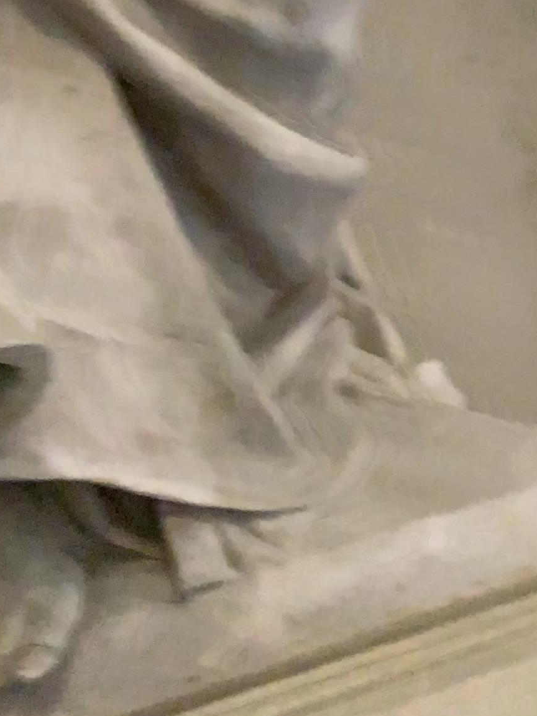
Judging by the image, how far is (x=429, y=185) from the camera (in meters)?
2.38

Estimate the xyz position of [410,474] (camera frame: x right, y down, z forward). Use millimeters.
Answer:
(220, 180, 1553)

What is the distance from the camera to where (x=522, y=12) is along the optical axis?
2276 millimetres

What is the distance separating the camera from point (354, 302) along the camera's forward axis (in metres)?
2.07

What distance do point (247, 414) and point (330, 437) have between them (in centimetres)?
29

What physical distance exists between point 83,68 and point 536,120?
1.47 m

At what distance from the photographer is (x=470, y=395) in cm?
243

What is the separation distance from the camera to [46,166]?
43.7 inches

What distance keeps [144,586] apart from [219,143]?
0.60m

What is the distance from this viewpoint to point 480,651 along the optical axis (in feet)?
4.63

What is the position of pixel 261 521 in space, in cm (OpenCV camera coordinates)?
(-1, 23, 144)

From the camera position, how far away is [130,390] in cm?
123

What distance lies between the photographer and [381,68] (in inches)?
93.2

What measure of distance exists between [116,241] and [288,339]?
58 cm

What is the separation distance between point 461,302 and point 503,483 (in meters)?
0.94

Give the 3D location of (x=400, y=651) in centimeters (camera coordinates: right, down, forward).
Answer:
(18, 40, 140)

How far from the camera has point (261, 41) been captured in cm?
126
